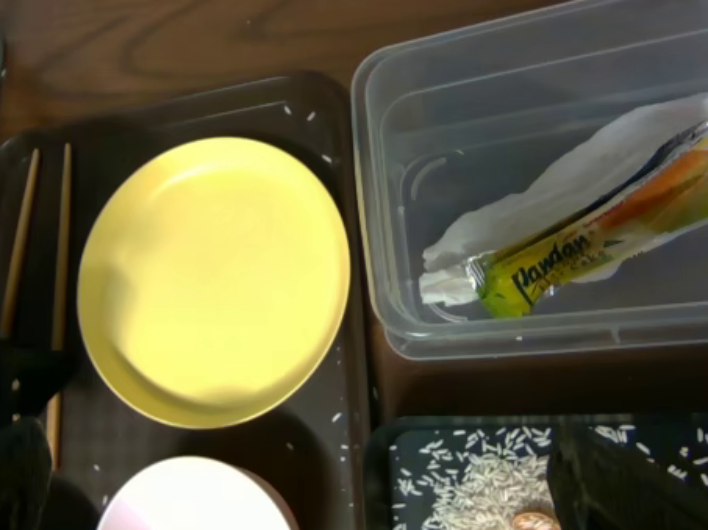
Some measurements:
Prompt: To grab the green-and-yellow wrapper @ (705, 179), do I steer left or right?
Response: right

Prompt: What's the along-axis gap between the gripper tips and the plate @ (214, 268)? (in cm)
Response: 23.6 cm

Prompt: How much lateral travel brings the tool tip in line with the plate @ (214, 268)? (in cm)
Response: 5.3 cm to the left

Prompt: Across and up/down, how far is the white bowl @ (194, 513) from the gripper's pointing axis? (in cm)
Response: 6.0 cm to the left and 18.5 cm down

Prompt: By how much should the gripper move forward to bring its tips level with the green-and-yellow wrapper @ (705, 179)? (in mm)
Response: 153 mm

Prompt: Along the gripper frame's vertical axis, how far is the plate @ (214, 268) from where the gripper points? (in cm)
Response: 6.2 cm down

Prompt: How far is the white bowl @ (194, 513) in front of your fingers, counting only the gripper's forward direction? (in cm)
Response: 14.7 cm

